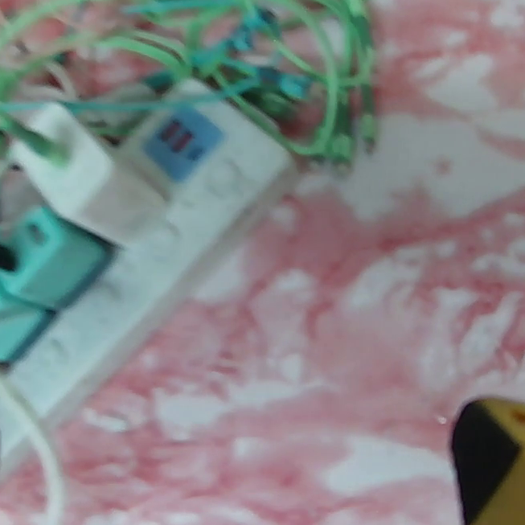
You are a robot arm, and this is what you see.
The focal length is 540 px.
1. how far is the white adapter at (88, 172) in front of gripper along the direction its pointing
0.135 meters
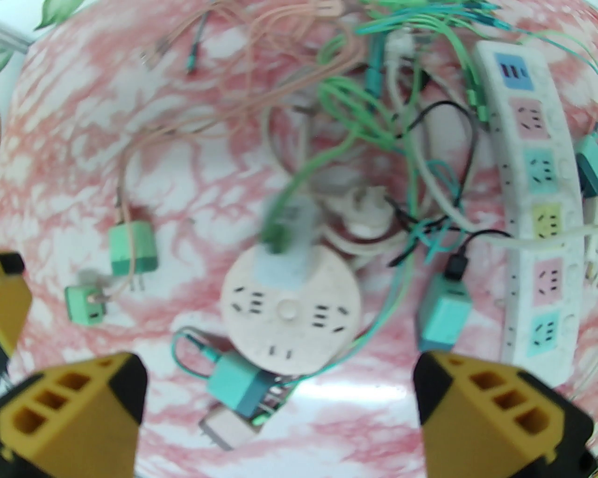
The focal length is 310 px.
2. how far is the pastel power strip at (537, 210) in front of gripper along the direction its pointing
0.095 meters
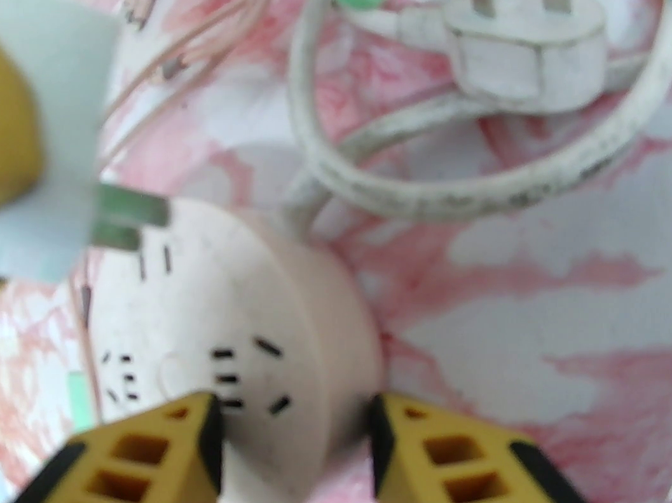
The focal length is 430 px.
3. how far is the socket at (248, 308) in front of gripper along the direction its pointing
0.016 meters
